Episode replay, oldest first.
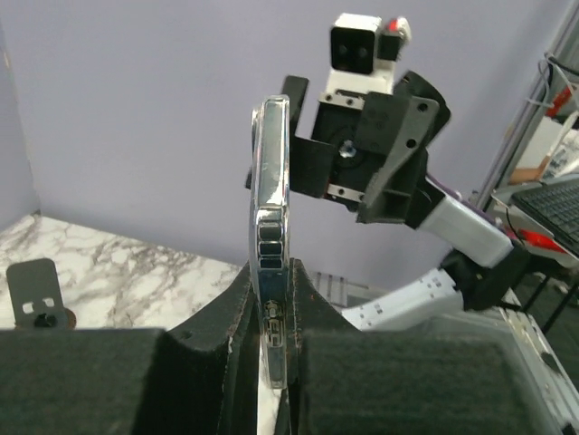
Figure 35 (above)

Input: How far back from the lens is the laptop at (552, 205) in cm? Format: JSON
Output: {"value_cm": 60.8}
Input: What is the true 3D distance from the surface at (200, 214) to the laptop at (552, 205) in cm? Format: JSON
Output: {"value_cm": 72.6}
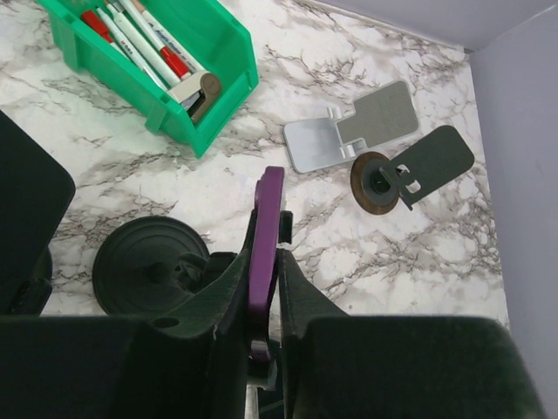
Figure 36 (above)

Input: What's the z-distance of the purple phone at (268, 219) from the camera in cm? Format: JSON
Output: {"value_cm": 12.3}
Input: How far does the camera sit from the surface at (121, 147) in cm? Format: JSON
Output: {"value_cm": 34.3}
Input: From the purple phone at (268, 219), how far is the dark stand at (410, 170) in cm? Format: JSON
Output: {"value_cm": 35.6}
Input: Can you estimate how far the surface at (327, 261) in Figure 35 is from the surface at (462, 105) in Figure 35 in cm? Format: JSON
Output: {"value_cm": 46.0}
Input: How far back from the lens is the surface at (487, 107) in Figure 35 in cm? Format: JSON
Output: {"value_cm": 65.1}
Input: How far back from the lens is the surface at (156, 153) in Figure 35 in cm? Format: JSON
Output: {"value_cm": 80.8}
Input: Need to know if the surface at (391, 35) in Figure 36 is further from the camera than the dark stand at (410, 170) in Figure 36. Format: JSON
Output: {"value": true}
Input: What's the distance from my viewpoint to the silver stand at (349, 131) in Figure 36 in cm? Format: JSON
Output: {"value_cm": 42.1}
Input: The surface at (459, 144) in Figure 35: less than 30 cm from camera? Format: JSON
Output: {"value": false}
